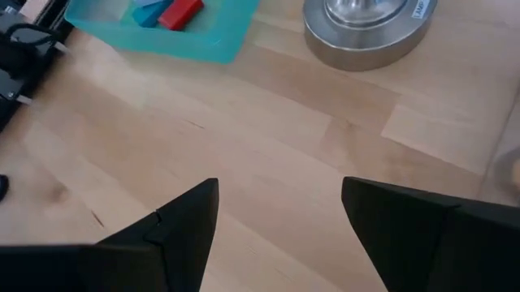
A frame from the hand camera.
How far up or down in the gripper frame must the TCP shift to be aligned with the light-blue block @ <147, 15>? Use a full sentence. The TCP, moving up or down in the gripper's frame to center on the light-blue block @ <147, 15>, needs to go 9.9cm up.
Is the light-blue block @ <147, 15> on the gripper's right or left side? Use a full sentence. In the photo, the light-blue block @ <147, 15> is found to the left of the gripper.
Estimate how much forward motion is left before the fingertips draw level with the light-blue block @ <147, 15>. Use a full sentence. Counting only the direction the gripper points, the light-blue block @ <147, 15> is ahead of the jaw tips by 33.0cm.
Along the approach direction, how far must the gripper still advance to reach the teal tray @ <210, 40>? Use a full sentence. For the fingertips to be even with the teal tray @ <210, 40>, the arm must advance 21.1cm.
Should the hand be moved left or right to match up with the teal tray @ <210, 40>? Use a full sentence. Aligning the TCP with the teal tray @ <210, 40> requires a shift to the left.
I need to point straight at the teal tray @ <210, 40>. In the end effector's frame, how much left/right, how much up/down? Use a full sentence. In the end effector's frame, pointing the fingers straight at the teal tray @ <210, 40> calls for a shift of 6.4cm left and 6.1cm up.
